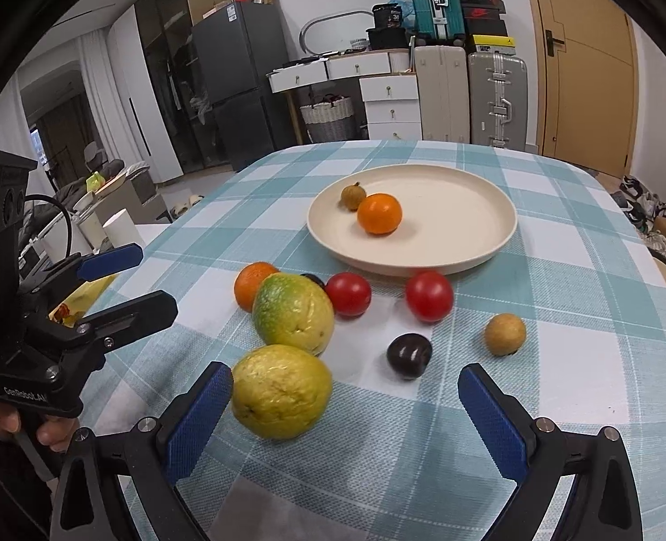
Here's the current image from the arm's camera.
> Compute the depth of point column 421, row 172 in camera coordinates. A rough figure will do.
Its depth is about 311 mm.
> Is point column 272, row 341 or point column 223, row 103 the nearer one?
It's point column 272, row 341.
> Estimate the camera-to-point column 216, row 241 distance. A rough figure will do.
Maybe 319 mm.
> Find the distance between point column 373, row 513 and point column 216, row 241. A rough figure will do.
Around 319 mm, point to point.
